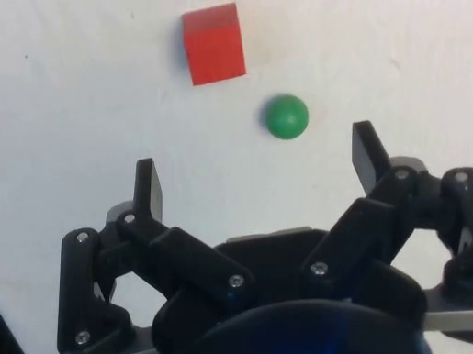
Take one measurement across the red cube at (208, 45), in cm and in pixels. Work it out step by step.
True size ≈ 5.0 cm
Opposite edges: (185, 50), (242, 38)
Size in pixels = √((242 - 185)² + (50 - 38)²) = 58 px
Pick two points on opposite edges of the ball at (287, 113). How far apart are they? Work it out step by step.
True size ≈ 4.3 cm
Opposite edges: (270, 133), (300, 99)
Size in pixels = √((300 - 270)² + (133 - 99)²) = 45 px
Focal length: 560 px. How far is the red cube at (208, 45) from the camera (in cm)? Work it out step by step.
Distance = focal length × true size / size in pixels = 560 × 5.0 / 58 = 48.3 cm
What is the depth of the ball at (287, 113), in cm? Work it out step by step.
Distance = focal length × true size / size in pixels = 560 × 4.3 / 45 = 53.5 cm
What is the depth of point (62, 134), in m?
0.605
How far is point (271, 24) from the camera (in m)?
0.524
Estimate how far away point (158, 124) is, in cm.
59.6
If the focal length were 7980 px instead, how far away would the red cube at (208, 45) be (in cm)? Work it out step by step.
Distance = focal length × true size / size in pixels = 7980 × 5.0 / 58 = 687.9 cm
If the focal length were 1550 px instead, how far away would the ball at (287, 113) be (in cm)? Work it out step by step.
Distance = focal length × true size / size in pixels = 1550 × 4.3 / 45 = 148.1 cm
